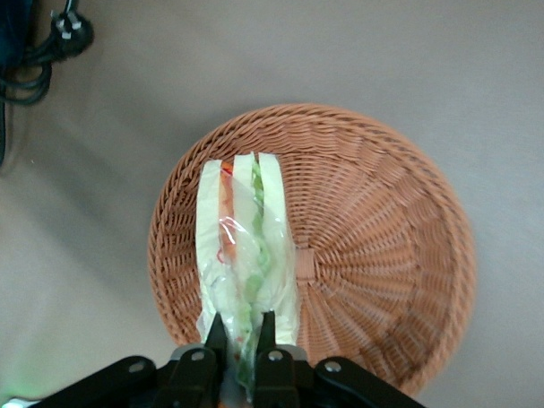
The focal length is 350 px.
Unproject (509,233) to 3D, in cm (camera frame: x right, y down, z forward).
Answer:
(21.3, 2.7, 30.8)

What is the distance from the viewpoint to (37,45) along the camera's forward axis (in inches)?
15.58

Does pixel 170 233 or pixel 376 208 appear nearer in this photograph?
pixel 376 208

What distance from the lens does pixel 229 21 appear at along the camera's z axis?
0.343 meters

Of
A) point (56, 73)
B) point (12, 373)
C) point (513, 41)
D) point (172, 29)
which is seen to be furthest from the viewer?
point (12, 373)

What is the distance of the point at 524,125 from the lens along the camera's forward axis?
293 millimetres

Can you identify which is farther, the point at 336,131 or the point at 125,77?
the point at 125,77

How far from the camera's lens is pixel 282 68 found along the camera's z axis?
1.104 ft

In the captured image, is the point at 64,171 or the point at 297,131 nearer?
the point at 297,131

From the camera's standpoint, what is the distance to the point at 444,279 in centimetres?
28.9

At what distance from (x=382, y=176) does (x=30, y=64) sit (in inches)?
15.72

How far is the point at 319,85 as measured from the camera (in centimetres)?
33.0

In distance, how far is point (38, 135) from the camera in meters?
0.419

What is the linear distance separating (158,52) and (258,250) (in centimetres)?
29.5

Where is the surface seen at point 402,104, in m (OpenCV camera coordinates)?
(0.118, -0.090, 0.315)

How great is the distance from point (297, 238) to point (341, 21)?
0.670 ft

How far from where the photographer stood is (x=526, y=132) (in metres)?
0.294

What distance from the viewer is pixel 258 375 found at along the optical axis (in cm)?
10.1

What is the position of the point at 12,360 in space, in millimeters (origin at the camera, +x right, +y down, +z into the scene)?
(-367, 221, 488)

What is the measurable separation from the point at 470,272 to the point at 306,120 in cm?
17.7

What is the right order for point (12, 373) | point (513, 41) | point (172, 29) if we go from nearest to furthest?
point (513, 41), point (172, 29), point (12, 373)

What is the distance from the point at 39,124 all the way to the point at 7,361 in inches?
13.53

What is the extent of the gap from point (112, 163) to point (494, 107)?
38.9cm
